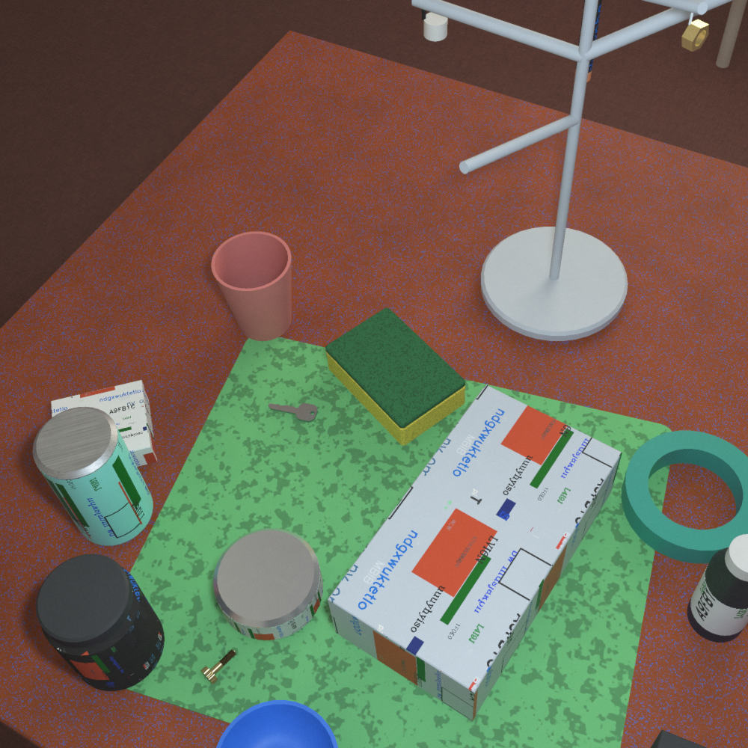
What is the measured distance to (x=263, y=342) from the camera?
95.0cm

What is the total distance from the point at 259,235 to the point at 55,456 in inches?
11.53

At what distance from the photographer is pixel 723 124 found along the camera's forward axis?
2019 mm

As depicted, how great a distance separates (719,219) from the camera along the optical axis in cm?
101.2

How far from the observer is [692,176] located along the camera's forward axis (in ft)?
3.45

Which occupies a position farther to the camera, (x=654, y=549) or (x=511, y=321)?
(x=511, y=321)

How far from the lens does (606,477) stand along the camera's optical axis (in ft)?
2.51

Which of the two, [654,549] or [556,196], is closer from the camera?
[654,549]

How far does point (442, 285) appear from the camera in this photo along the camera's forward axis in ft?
3.22

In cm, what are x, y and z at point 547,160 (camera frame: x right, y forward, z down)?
(19.2, 108.0, -23.7)

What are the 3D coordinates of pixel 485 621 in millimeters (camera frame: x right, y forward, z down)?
(81, 702, 178)

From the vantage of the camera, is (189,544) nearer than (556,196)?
Yes

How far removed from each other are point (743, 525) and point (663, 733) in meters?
0.20

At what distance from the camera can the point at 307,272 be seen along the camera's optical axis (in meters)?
1.00

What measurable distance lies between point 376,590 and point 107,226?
55.0 cm

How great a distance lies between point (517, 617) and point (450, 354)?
0.986 ft

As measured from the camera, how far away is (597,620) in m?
0.77
